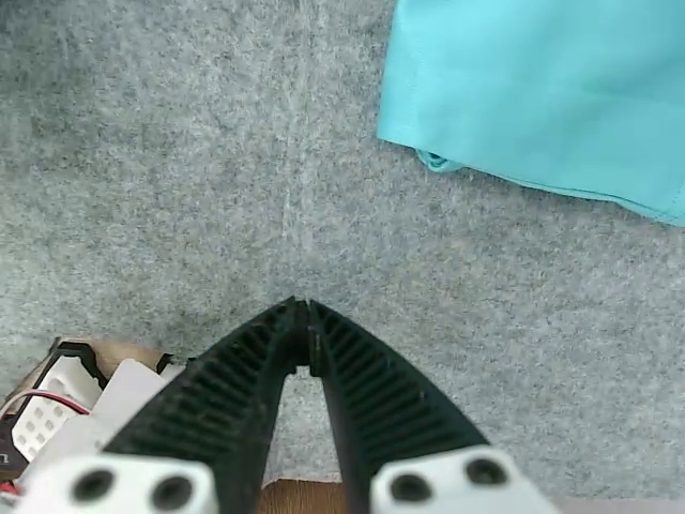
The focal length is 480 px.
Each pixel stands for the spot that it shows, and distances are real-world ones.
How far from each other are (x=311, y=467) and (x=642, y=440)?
0.675ft

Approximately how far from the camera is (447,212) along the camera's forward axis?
0.241 meters

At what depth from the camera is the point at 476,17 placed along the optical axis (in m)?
0.199

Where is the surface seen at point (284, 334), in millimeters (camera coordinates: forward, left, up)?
(119, 13, -20)

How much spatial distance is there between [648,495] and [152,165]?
0.365m

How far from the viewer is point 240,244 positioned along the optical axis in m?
0.241

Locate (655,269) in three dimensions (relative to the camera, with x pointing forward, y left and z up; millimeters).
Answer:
(259, -169, -10)

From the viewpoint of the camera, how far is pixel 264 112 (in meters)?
0.219

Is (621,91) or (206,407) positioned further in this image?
(621,91)

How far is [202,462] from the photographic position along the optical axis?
0.266 ft

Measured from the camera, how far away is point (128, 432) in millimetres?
87

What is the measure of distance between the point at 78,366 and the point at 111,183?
102 mm

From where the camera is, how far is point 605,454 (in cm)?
30.5

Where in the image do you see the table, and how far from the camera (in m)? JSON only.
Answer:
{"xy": [151, 150], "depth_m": 0.223}

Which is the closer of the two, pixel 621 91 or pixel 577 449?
pixel 621 91

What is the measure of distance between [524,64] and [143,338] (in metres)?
0.225

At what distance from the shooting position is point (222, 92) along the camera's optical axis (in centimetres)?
21.5

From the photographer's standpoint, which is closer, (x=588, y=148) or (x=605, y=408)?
(x=588, y=148)
